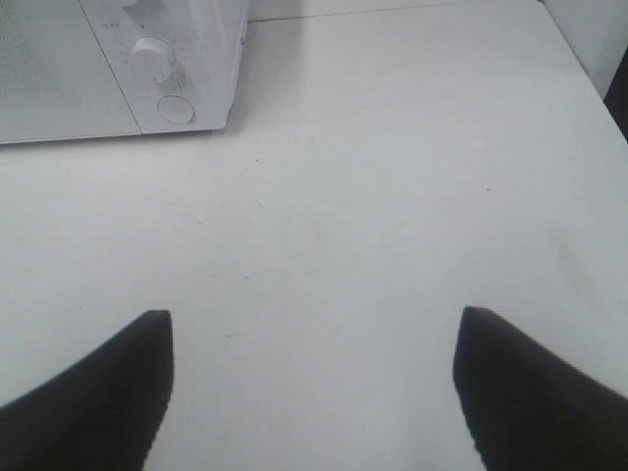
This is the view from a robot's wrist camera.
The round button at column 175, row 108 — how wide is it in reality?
Maybe 3.6 cm.
